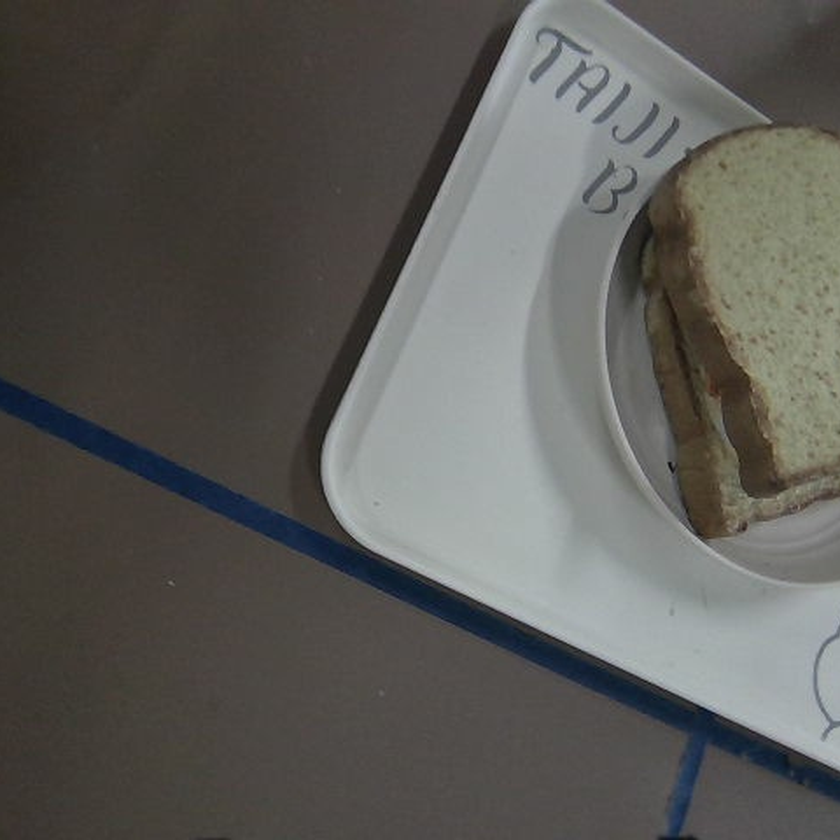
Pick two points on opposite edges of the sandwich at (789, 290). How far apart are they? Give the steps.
Physical span ≈ 16.0 cm
Opposite edges: (754, 129), (835, 498)
Apparent span = √((835 − 754)² + (498 − 129)²) = 378 px
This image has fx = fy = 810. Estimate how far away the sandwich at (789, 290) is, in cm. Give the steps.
Distance = focal length × physical span ÷ apparent span = 810 × 16.0 ÷ 378 = 34.3 cm
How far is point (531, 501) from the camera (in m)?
0.337
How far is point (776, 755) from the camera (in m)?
0.361
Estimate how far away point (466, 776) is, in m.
0.317
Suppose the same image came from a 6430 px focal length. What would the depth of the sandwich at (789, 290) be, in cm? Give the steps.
Distance = focal length × physical span ÷ apparent span = 6430 × 16.0 ÷ 378 = 272.2 cm
